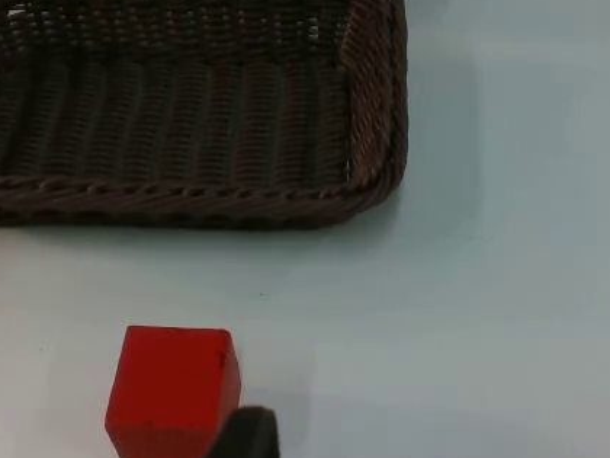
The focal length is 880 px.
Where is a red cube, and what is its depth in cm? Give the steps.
Location: (177, 380)
Edge pixels: (110, 397), (238, 404)
Span in the image = sqrt((238 - 110)^2 + (404 - 397)^2) = 128 px
Actual span: about 5.9 cm
Distance from the camera = focal length * actual span / span in the image = 880 * 5.9 / 128 = 40.6 cm
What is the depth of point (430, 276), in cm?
47.4
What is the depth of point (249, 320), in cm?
46.2
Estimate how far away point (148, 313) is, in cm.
46.7
